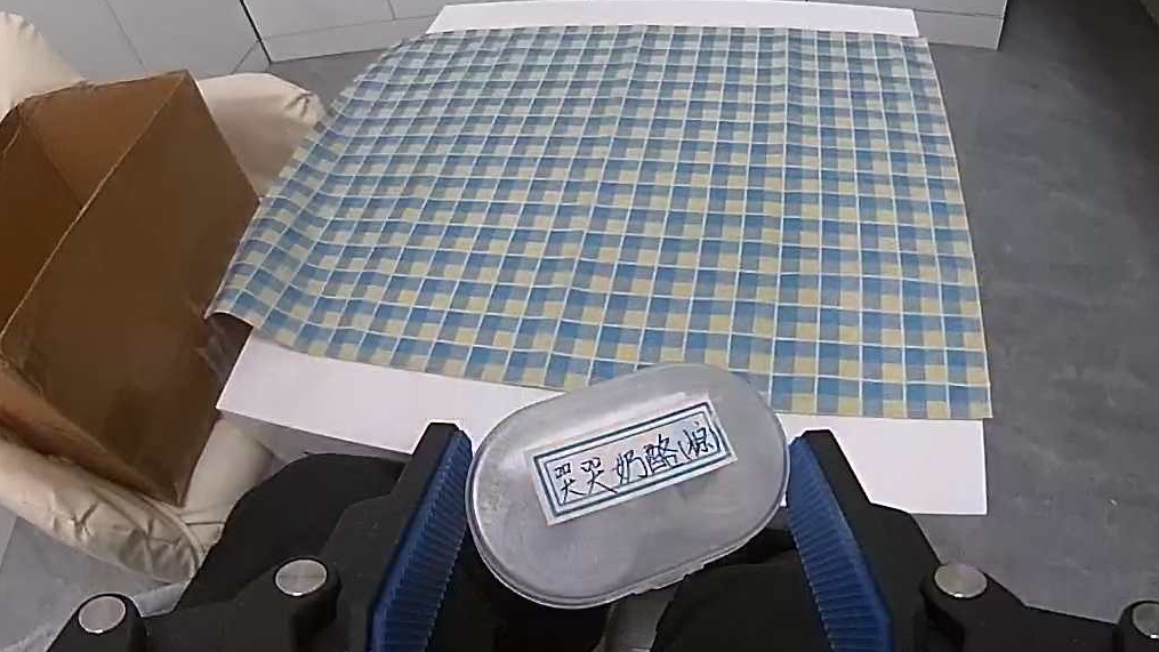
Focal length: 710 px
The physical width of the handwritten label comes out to 0.5 inches.
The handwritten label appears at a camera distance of 4.8 inches.
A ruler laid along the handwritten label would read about 1.4 inches.
